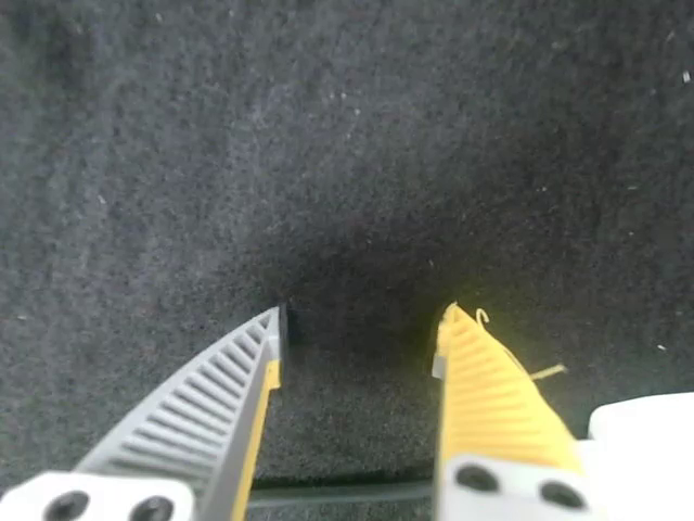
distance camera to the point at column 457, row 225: 11.0 cm.
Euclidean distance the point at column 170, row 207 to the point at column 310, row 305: 3.8 cm.
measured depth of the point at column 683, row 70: 10.0 cm.
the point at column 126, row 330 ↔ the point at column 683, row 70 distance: 13.3 cm.
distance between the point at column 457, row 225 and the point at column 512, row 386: 3.7 cm.
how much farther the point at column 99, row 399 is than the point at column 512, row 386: 3.2 cm.
